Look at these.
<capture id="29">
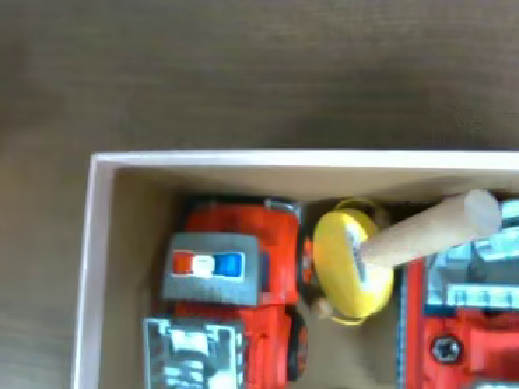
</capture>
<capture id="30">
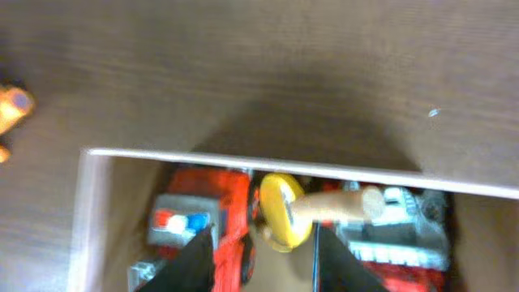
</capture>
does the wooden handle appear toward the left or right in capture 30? right
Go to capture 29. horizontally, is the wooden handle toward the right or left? right
